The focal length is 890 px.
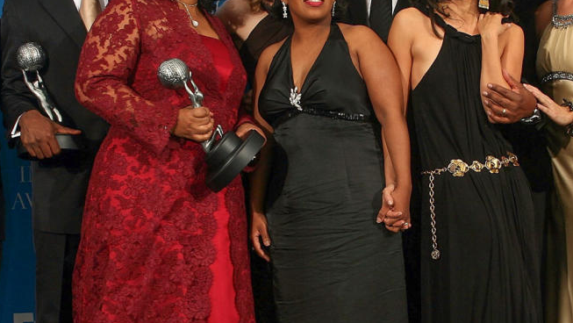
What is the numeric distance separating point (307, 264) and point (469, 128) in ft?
2.47

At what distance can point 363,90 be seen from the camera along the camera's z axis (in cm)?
312

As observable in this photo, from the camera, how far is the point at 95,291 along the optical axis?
2979 mm

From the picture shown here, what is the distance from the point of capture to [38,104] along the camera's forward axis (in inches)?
140

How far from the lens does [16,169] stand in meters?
4.26

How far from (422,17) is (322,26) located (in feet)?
1.22

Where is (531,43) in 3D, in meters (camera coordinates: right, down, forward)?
(1.02, -0.49, 3.61)

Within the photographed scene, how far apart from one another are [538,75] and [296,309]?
1.37 m

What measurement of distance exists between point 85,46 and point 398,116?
108 cm

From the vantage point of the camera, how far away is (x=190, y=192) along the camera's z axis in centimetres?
299

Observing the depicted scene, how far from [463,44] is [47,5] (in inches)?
66.5

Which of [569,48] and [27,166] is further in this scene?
[27,166]

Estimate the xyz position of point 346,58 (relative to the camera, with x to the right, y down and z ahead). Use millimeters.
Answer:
(211, -364, 3117)

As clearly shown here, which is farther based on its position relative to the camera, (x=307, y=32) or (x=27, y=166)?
(x=27, y=166)

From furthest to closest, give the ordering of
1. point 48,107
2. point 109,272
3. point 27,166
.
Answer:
point 27,166, point 48,107, point 109,272

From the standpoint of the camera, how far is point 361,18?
3.82 metres

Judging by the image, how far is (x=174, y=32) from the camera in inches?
120

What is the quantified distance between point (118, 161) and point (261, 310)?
3.01 feet

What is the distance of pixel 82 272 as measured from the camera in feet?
9.96

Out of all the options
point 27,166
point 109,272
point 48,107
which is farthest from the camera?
point 27,166

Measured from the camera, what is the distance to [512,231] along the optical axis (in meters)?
3.10

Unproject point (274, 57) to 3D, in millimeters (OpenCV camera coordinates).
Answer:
(-44, -378, 3231)
